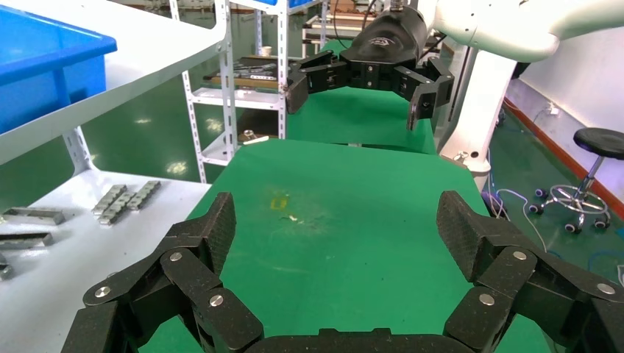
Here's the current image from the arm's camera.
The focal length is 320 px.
Where along the depth axis is the cloth @ [346, 220], counting from the camera? Answer in a sentence. -> I'd estimate 566mm.
What's the length of the vector from the cloth @ [346, 220] to the spot at [419, 199]? Tell me briefly. -> approx 165mm
What's the 3D distance the spot at [194, 128] to the spot at [112, 207]? Tell me briefly. -> Somewhere around 683mm.
Given the spot at [112, 207] and the spot at [194, 128], return the one farther from the camera. Answer in a sentence. -> The spot at [194, 128] is further.
Does the spot at [469, 103] appear deeper in the image than the spot at [419, 199]? -> Yes
How far off is the spot at [62, 207] from whoever took this picture? Tell me briefly. -> Approximately 639mm.
Hey, which is nearer the camera, the spot at [547, 262] or the spot at [143, 66]? Answer in a sentence. -> The nearer one is the spot at [547, 262].
